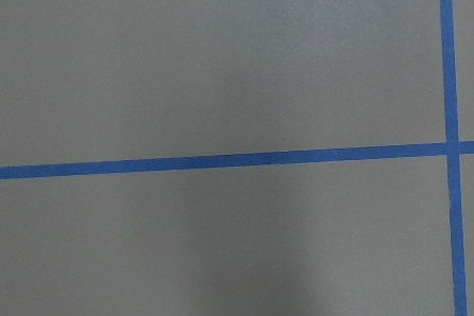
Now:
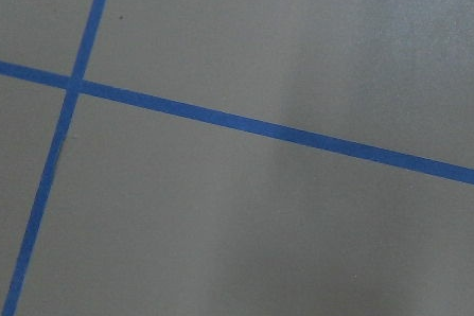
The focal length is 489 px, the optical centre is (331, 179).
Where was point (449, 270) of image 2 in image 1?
[324, 236]
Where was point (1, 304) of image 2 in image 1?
out of view
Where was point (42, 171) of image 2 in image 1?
out of view
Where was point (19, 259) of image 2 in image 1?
out of view
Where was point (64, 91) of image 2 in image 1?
out of view
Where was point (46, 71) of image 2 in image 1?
out of view
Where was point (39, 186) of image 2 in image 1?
out of view
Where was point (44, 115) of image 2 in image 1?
out of view
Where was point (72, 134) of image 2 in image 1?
out of view
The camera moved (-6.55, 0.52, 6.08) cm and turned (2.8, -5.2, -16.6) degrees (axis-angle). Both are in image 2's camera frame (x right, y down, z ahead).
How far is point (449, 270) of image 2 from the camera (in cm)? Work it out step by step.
Same point in image 1: (324, 236)
Lens distortion: small
Corrected for the turn = (324, 236) rotated by (-2.8, 5.2, 16.6) degrees = (348, 262)
Parallax in x = 348 - 449 = -101 px
Pixels from centre = 348 - 331 = 17 px
Depth = (focal length * move right - pixels from centre * move ahead) / parallax = (489 * (-6.55) - 17 * 6.08) / (-101) = (-3202.95 - 103.36) / (-101) = -3306.31 / (-101) = 32.7 cm
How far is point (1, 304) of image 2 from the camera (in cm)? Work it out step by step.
Same point in image 1: out of view, so can't triangulate
Depth by eye: about 35.9 cm
